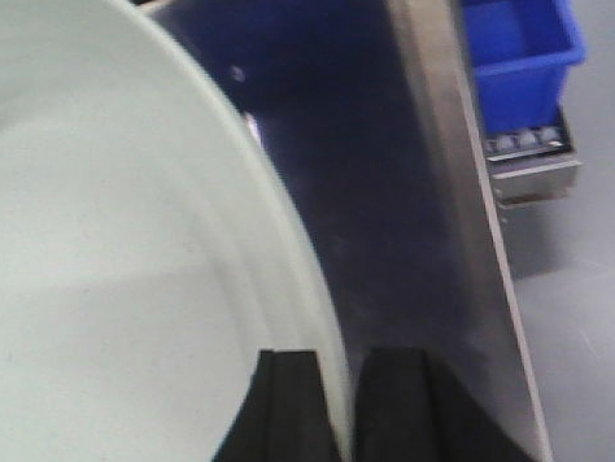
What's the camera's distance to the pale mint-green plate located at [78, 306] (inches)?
6.5 inches
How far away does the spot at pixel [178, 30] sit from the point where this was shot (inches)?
20.5 inches
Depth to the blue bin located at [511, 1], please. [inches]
46.4 inches
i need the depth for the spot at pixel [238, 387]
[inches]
5.8 inches
